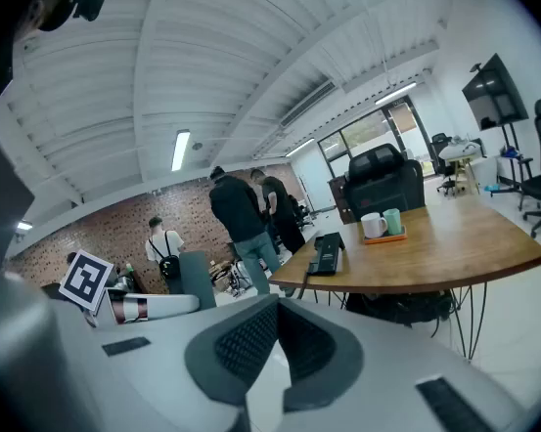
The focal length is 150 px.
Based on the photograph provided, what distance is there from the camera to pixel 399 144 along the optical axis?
2.973 metres

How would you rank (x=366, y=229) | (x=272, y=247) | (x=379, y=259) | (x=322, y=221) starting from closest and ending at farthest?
1. (x=379, y=259)
2. (x=366, y=229)
3. (x=272, y=247)
4. (x=322, y=221)

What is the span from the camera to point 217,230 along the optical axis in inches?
134.71

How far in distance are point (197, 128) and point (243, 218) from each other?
2.111 meters

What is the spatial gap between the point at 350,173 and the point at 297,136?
4162 millimetres

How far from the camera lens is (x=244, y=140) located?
3369 millimetres

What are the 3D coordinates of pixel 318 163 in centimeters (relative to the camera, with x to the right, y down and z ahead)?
(159.3, -177.1, 468.1)

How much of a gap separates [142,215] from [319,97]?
401.9cm

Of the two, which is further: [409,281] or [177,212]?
[177,212]

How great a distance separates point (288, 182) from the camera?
521.5cm

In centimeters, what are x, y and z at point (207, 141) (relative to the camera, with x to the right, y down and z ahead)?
(-131.7, -157.6, 282.2)

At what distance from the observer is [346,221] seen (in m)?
2.144

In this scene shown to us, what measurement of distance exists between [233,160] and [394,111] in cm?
467.8

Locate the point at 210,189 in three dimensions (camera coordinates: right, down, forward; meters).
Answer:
(-1.492, -0.679, 3.550)

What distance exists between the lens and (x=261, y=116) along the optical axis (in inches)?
106.64

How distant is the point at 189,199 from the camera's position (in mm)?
3177

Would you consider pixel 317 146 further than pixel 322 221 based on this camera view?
Yes

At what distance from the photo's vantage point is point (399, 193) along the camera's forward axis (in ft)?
2.242

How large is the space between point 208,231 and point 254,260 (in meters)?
2.251

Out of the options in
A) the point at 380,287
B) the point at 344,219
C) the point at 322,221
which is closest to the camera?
the point at 380,287

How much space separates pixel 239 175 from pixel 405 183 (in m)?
3.969

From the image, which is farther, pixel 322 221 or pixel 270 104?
pixel 322 221

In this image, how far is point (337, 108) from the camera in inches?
126.42
